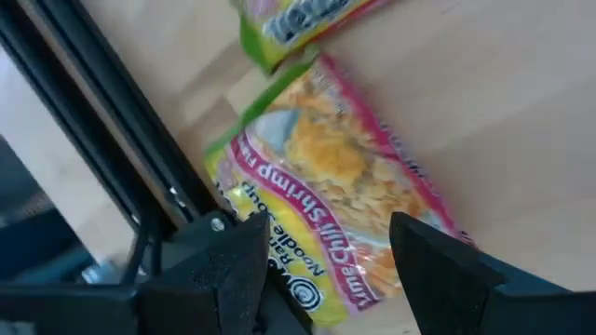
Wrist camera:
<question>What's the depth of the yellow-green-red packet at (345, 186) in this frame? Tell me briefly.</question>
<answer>Approximately 0.139 metres.</answer>
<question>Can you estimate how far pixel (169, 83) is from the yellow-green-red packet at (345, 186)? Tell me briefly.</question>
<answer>Around 0.141 metres.</answer>
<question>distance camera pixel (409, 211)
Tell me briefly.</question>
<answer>Around 0.133 metres.</answer>
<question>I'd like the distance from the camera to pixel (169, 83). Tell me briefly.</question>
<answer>0.201 metres or so.</answer>
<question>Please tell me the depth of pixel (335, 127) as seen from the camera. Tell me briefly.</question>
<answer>About 0.134 metres.</answer>
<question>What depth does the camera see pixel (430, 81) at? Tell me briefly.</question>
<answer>0.143 metres, roughly.</answer>
